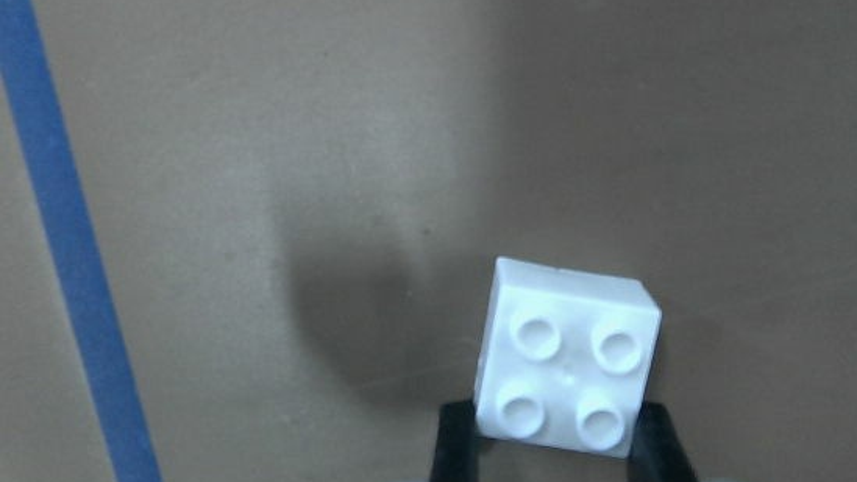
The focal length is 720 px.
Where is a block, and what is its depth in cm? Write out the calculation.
Pixel: (570, 334)
Edges: (552, 445), (581, 271)
Span in the image = √((581 - 552)² + (445 - 271)²) = 176 px
True span ≈ 3.7 cm
Distance = focal length × true span / span in the image = 720 × 3.7 / 176 = 15.1 cm
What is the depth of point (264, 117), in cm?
15.7
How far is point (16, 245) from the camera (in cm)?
16.0
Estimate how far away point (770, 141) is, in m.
0.160
